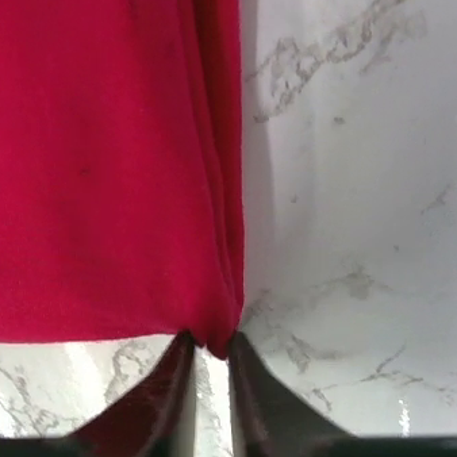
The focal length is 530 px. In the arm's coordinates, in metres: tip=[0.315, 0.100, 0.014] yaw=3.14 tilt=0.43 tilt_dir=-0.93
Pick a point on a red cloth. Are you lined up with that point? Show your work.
Red cloth: pixel (14, 114)
Where the gripper would land: (211, 344)
Error right in the picture ≈ -0.050 m
Error up in the picture ≈ 0.061 m
Picture right, in the arm's axes = (cos(yaw), sin(yaw)) = (cos(3.14), sin(3.14)) = (-1.000, 0.002)
Picture up, in the arm's axes = (-sin(yaw), cos(yaw)) = (-0.002, -1.000)
Move = error right × picture right + error up × picture up = -0.050 × (-1.000, 0.002) + 0.061 × (-0.002, -1.000) = (0.050, -0.061) m
New position = tip + move = (0.315, 0.100) + (0.050, -0.061) = (0.365, 0.039) m
Distance to move = √(0.050² + (-0.061)²) = 0.079 m
Lined up (within 0.02 m)? 0.079 ≥ 0.02, so no
